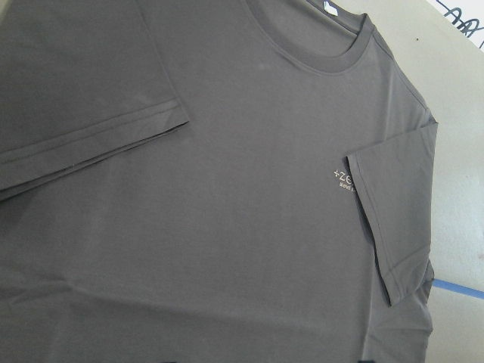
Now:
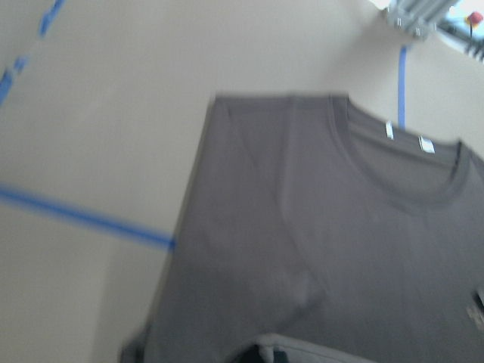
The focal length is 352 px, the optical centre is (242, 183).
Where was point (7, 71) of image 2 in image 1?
out of view
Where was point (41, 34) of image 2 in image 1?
out of view
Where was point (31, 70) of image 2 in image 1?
out of view
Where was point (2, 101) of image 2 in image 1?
out of view
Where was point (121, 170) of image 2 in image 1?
out of view
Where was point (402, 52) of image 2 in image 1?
out of view
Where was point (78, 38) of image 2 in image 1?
out of view
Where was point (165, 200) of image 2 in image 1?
out of view
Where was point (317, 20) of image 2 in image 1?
out of view
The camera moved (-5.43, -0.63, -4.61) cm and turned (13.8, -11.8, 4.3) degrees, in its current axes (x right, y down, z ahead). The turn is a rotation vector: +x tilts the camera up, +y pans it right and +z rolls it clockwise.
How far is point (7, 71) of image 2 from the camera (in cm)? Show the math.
Match in image 1: out of view, so can't triangulate
Depth ≈ 29.9 cm
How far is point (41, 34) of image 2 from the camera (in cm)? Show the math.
Match in image 1: out of view, so can't triangulate
Depth ≈ 32.2 cm
